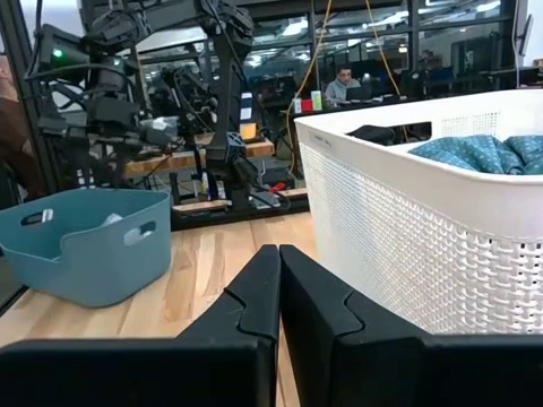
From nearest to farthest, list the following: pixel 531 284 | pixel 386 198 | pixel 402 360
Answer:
1. pixel 402 360
2. pixel 531 284
3. pixel 386 198

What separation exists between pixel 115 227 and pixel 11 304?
0.733 feet

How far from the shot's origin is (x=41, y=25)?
0.48 m

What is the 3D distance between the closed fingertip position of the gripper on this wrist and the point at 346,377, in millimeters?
56

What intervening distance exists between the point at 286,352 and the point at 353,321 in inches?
13.40

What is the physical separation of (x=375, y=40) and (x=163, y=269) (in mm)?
3931

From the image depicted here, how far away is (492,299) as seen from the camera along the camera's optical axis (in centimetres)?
16.0

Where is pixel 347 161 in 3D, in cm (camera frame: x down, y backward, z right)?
(-3.2, -28.0, 5.7)

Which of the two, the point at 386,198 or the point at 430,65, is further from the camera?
the point at 430,65

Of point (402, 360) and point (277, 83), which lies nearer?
point (402, 360)

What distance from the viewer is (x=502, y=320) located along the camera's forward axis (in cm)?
16.0

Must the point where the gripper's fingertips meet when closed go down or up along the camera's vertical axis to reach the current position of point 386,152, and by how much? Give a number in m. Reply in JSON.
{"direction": "up", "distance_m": 0.047}

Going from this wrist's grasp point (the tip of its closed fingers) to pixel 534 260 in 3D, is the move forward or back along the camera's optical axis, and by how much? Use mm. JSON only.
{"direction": "forward", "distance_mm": 36}

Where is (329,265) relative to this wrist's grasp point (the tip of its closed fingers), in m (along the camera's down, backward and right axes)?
(0.049, -0.297, 0.059)

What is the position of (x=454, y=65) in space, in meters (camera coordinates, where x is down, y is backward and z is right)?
(-1.426, -3.861, 1.875)

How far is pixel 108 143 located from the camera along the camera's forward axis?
534mm

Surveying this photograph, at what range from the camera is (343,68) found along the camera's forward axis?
152.36 inches

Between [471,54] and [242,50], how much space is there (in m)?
3.95

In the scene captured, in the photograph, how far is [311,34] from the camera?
3798 mm

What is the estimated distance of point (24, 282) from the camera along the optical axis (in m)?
0.55

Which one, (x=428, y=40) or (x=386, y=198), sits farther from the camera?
(x=428, y=40)

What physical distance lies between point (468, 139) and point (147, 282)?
0.45 m

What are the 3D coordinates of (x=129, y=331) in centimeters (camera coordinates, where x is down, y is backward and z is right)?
(15.3, -42.7, -16.9)

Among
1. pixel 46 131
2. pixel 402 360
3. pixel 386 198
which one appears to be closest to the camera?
pixel 402 360

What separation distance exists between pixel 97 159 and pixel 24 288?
0.24 meters

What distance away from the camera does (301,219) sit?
72.1cm

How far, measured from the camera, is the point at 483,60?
382.8 centimetres
